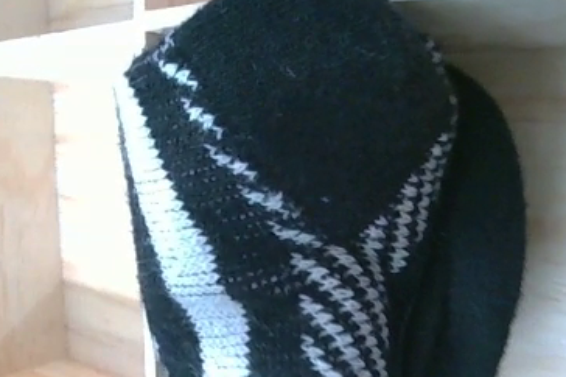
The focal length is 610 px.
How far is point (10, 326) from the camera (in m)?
0.218
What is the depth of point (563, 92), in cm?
12.1
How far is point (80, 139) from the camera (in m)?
0.215
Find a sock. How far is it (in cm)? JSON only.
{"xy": [288, 123], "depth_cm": 9.1}
